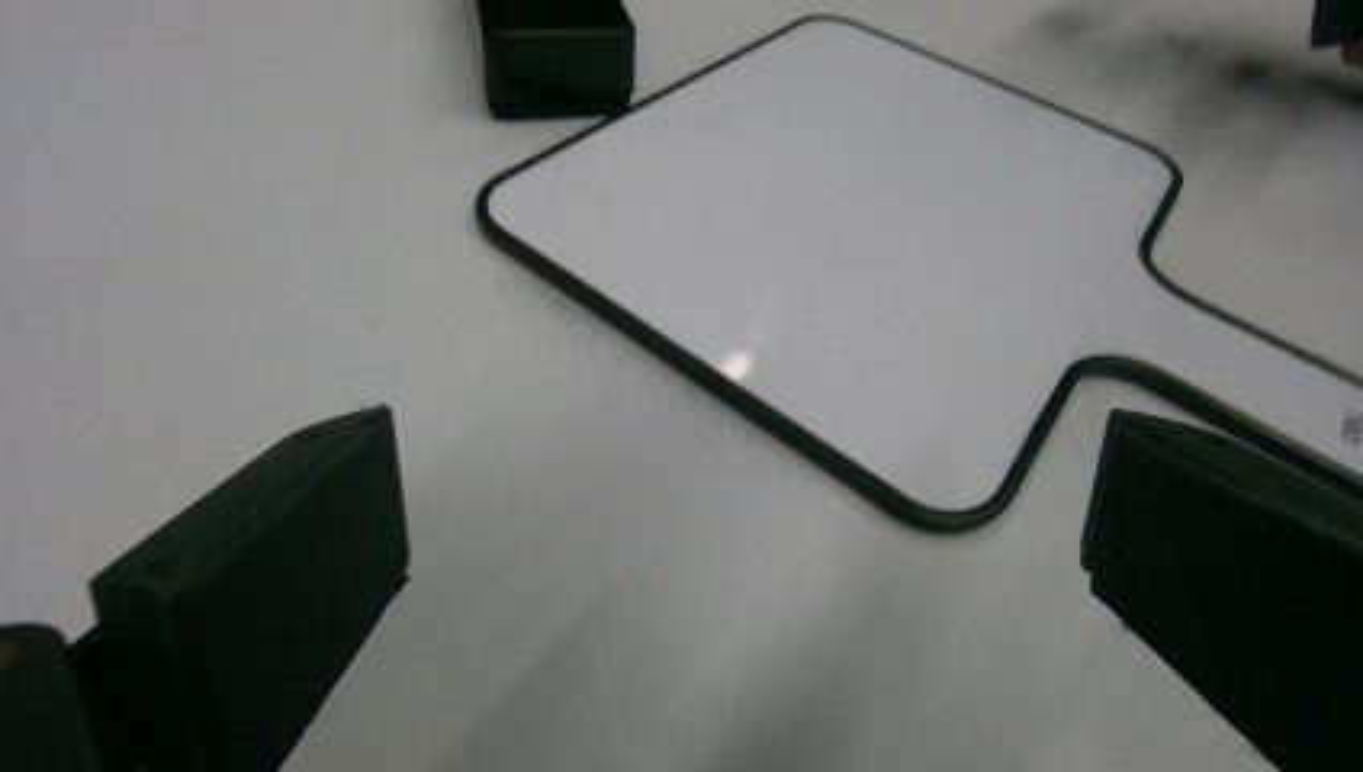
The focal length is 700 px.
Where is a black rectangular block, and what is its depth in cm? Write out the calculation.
Pixel: (554, 56)
Edge pixels: (483, 59), (634, 59)
Span in pixels = 634 - 483 = 151 px
True span ≈ 4.8 cm
Distance from the camera = focal length × true span / span in pixels = 700 × 4.8 / 151 = 22.3 cm
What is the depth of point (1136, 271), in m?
0.212
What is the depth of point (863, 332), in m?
0.182
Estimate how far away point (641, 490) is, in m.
0.151
